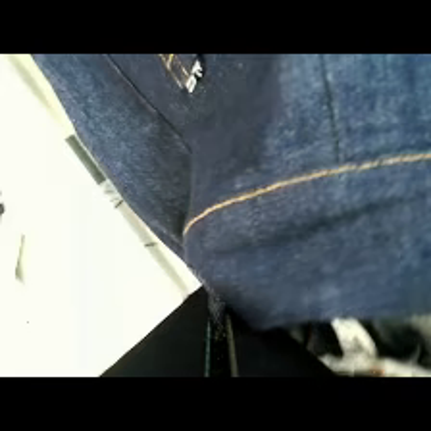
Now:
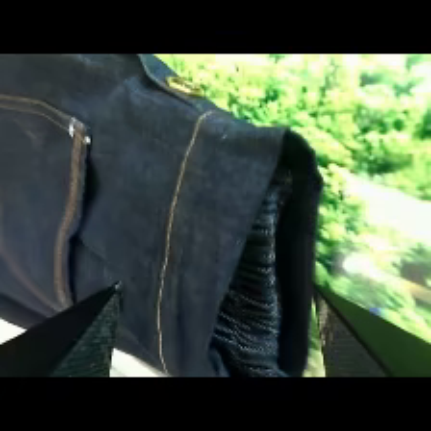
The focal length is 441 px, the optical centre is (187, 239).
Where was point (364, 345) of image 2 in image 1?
on the gripper
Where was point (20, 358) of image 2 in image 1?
on the gripper
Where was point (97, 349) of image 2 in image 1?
on the gripper
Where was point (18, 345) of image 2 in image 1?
on the gripper
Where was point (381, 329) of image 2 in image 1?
on the gripper
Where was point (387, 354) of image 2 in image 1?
on the gripper
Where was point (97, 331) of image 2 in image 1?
on the gripper
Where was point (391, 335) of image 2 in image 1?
on the gripper
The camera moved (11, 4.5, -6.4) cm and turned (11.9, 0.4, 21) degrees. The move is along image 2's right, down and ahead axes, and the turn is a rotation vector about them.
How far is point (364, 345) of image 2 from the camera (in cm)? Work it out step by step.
In image 1: it moves with the camera, so can't triangulate
Depth by eye ≈ 12.9 cm
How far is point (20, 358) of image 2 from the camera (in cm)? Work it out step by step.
In image 1: it moves with the camera, so can't triangulate
Depth by eye ≈ 11.1 cm
